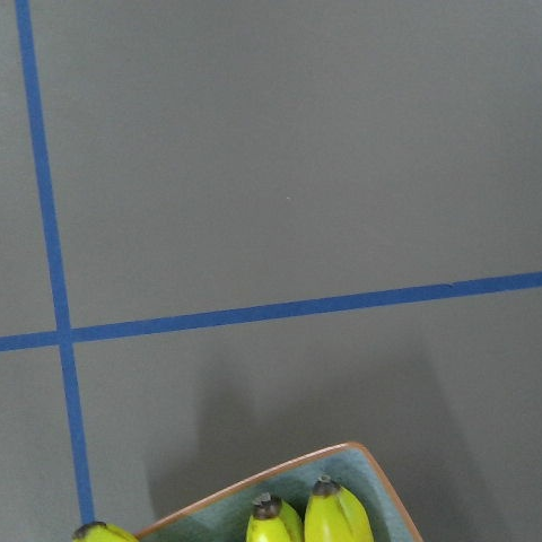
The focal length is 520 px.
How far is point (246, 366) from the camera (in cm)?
36.3
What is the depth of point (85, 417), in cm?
36.8
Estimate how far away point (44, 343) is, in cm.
36.9
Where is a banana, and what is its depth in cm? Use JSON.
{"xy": [335, 518], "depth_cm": 28.2}
